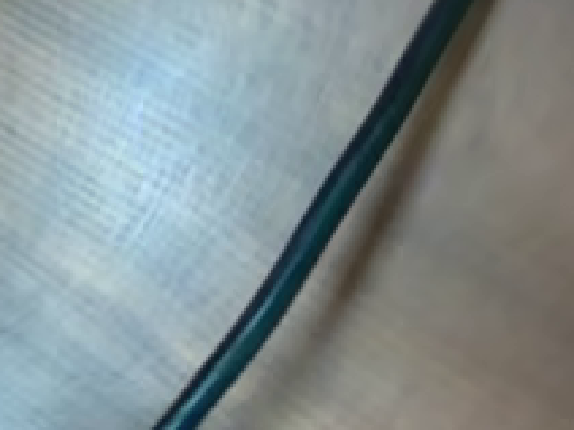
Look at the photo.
- depth reading for point x=261, y=47: 0.179 m
- point x=326, y=174 z-depth: 0.177 m
- estimated depth of point x=250, y=33: 0.180 m
- point x=366, y=379 camera depth: 0.174 m
- camera depth of point x=115, y=106: 0.181 m
- distance from camera to point x=169, y=369: 0.177 m
- point x=272, y=325 camera distance: 0.172 m
